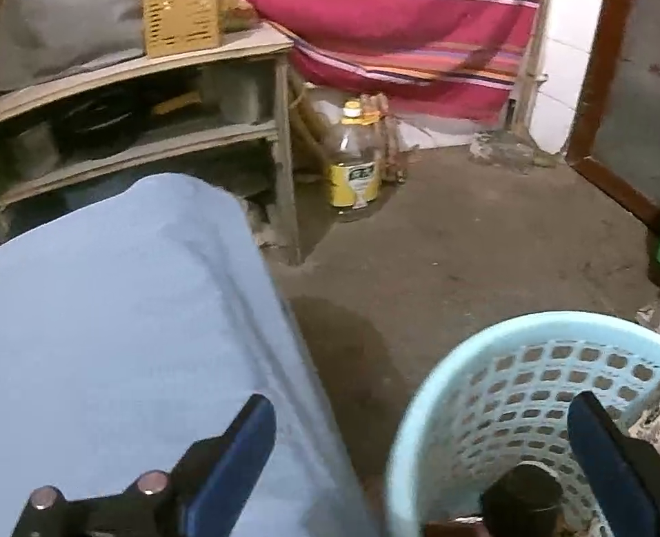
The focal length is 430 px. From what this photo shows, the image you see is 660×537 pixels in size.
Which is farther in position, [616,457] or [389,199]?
[389,199]

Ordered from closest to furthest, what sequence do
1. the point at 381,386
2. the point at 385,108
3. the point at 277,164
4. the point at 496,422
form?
the point at 496,422 < the point at 381,386 < the point at 277,164 < the point at 385,108

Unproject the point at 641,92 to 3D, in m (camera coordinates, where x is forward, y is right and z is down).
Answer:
(1.093, 1.049, -0.640)

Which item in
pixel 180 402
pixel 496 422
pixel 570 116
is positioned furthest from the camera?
pixel 570 116

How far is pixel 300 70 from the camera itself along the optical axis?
116.9 centimetres

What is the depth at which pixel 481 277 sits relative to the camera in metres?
1.05

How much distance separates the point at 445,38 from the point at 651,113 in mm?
766

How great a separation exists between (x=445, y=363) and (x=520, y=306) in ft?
2.78

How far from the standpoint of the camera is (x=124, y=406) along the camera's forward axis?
0.24 metres

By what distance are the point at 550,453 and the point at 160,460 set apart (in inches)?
12.70

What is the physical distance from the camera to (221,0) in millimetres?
699

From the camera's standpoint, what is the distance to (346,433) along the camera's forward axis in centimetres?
76.3

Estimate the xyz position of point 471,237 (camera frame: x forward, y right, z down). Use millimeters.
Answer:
(1182, 407, -91)

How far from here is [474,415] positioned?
279 mm

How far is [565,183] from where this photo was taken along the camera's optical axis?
55.82 inches

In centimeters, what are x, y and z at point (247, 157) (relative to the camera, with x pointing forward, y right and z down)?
(113.2, -23.4, -30.1)

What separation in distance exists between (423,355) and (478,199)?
26.57 inches

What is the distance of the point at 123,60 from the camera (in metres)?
0.73

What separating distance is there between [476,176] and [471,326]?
0.73 meters

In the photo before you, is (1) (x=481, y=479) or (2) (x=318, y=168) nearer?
(1) (x=481, y=479)

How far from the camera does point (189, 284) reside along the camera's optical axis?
31.4cm

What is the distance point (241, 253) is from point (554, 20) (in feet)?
5.38

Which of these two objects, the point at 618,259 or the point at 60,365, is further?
the point at 618,259
